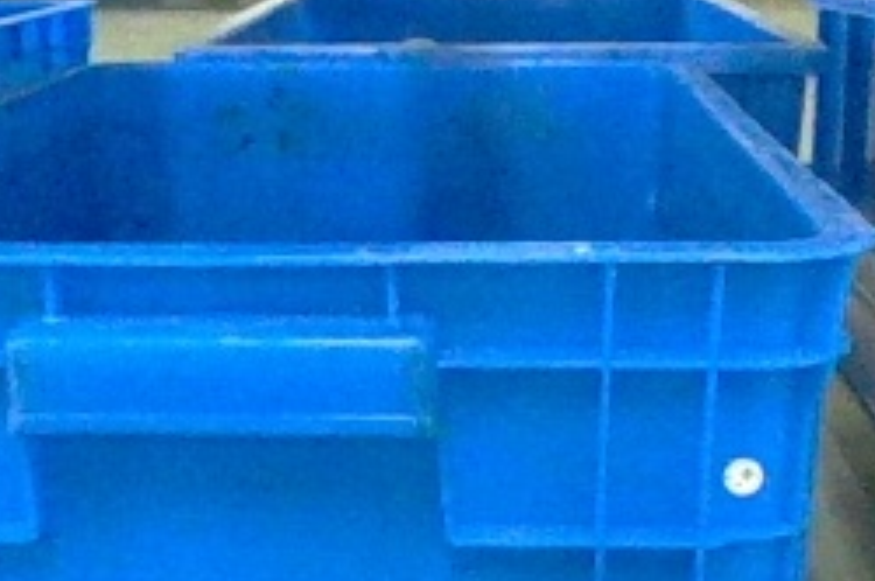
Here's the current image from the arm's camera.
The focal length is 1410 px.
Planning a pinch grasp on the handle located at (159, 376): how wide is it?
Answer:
roughly 2.8 cm
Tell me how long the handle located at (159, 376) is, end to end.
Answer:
roughly 10.2 cm
